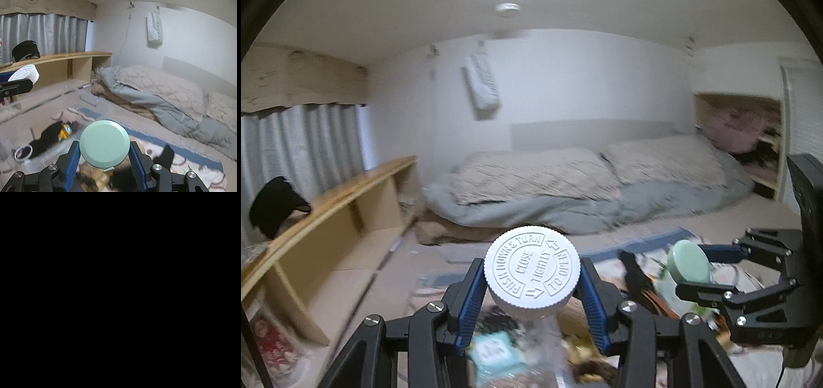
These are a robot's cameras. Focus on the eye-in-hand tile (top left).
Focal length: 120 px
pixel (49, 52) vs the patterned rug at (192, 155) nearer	The patterned rug at (192, 155)
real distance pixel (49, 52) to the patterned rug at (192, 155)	127 cm
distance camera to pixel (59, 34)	97 cm
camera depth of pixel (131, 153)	10 cm
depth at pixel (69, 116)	60 cm
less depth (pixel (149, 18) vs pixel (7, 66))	Pixel (7, 66)
